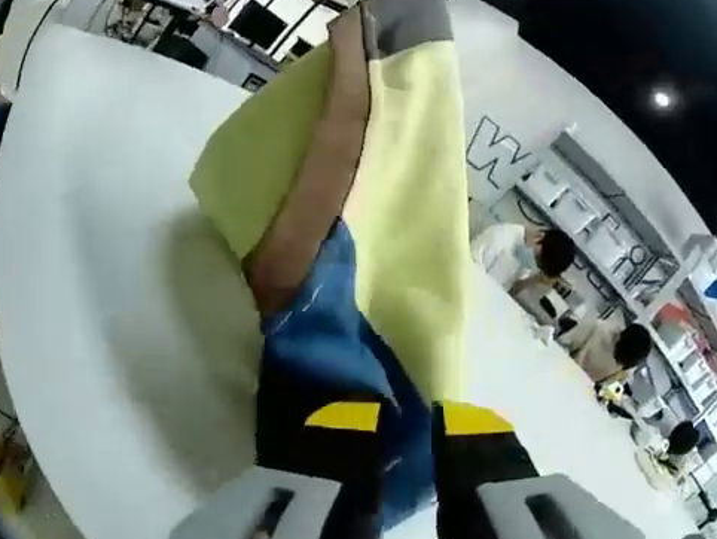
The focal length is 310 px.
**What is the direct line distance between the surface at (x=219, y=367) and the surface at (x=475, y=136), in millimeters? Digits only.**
2898

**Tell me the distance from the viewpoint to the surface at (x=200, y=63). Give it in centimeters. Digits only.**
194.6

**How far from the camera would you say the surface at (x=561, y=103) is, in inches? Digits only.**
84.1

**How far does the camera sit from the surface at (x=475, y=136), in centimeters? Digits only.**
252.1

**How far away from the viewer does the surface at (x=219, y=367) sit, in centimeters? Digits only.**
16.9

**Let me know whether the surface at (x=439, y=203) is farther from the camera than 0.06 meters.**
Yes

